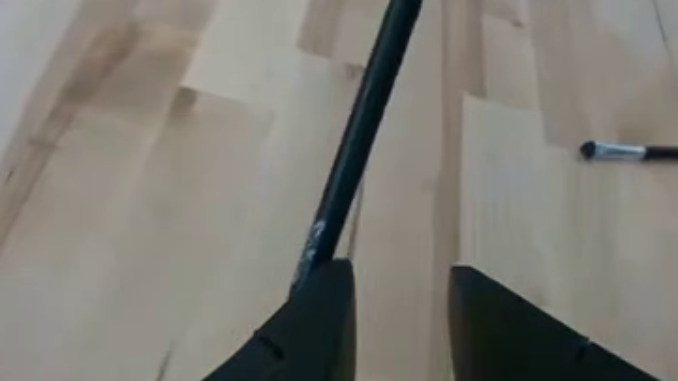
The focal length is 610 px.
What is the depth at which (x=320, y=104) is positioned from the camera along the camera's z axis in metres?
0.279

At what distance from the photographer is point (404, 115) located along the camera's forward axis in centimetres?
28.7

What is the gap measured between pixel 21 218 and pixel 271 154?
96 millimetres

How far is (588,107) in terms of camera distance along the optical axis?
1.057ft

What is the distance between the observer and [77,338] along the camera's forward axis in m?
0.194

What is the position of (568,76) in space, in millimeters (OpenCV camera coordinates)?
(128, -64, 335)

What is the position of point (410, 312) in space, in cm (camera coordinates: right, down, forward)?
(2.7, 4.5, 22.6)

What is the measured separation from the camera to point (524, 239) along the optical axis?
10.20 inches

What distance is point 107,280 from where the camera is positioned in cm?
20.8

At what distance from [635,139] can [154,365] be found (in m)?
0.261

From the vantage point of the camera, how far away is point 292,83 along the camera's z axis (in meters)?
0.283

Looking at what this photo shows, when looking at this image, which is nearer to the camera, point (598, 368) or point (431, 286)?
point (598, 368)

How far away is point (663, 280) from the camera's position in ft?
0.862

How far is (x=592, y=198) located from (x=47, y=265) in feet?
0.760

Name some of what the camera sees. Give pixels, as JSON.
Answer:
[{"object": "thin dark brush", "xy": [359, 122]}]

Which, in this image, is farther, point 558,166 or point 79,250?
point 558,166

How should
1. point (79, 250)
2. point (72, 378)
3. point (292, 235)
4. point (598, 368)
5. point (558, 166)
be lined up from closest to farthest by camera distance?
point (598, 368)
point (72, 378)
point (79, 250)
point (292, 235)
point (558, 166)

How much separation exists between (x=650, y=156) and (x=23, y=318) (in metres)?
0.291
